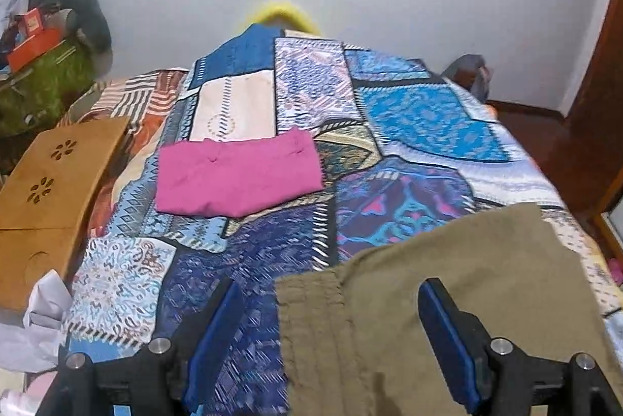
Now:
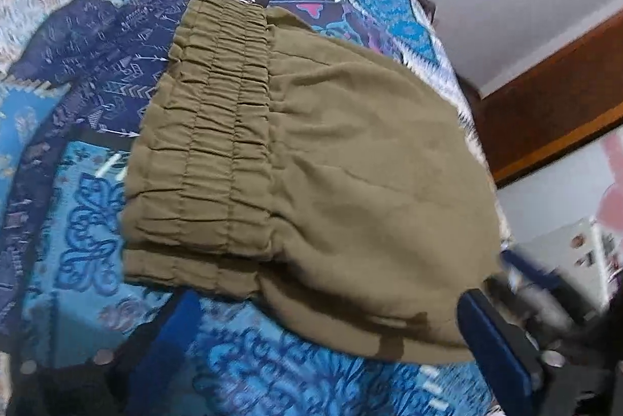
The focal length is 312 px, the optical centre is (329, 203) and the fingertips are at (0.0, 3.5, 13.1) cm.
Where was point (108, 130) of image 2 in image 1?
[263, 410]
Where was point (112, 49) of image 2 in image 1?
[235, 330]
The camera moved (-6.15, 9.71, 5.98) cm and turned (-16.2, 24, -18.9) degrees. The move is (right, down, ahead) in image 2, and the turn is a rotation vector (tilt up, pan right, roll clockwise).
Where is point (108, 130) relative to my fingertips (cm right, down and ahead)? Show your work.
In image 1: (263, 410)
Lens distortion: too large to triangulate
Estimated depth ≈ 11.6 cm
Right of the camera ≈ -10.4 cm
Down from the camera ≈ -3.4 cm
From the fingertips = (right, down, depth) - fingertips = (-10.4, -3.4, 11.6) - (0.0, 3.5, 13.1) = (-10.4, -6.9, -1.5) cm
Between the fingers? no
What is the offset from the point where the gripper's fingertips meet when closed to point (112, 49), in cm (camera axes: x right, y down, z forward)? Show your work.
In image 1: (235, 330)
Lens distortion: too large to triangulate
Estimated depth ≈ 15.2 cm
Right of the camera ≈ -14.6 cm
Down from the camera ≈ -10.3 cm
From the fingertips = (right, down, depth) - fingertips = (-14.6, -10.3, 15.2) - (0.0, 3.5, 13.1) = (-14.6, -13.8, 2.1) cm
Between the fingers? no
